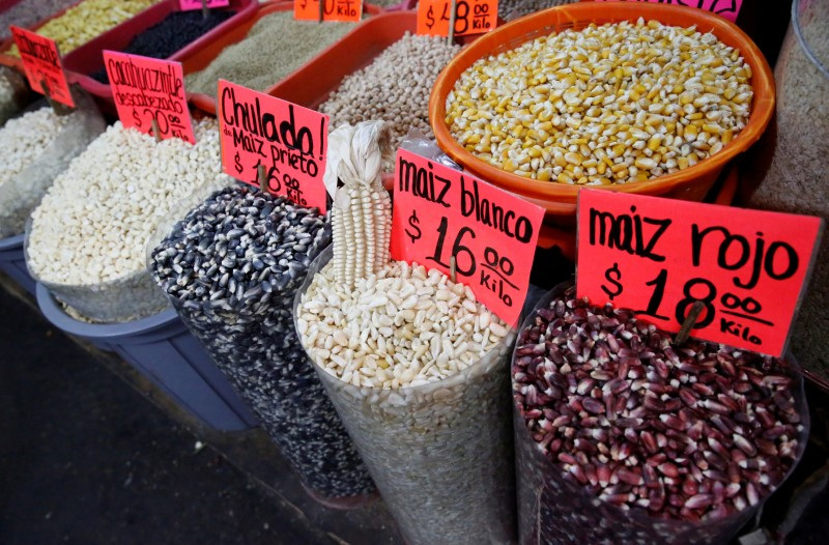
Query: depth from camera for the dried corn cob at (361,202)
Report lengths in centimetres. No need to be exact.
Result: 85 centimetres
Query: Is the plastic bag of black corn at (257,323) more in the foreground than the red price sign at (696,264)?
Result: nope
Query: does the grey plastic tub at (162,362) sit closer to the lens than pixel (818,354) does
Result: nope
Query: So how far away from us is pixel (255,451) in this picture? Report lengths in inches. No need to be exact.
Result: 54 inches
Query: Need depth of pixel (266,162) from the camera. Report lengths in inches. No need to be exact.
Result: 39 inches
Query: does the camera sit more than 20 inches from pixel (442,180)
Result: yep
